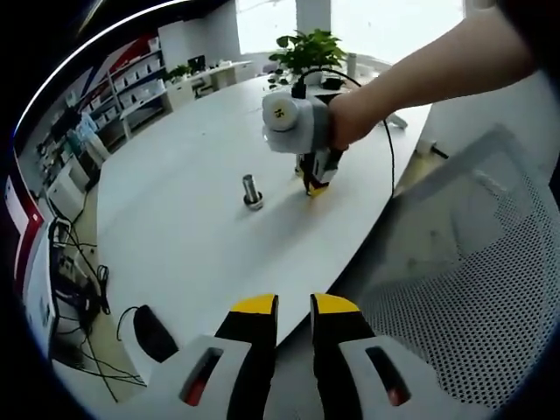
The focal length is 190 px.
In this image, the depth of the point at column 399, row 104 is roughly 16.3 cm.
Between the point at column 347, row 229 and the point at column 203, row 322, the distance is 27.5 cm.
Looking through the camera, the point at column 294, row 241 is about 29.5 cm away.
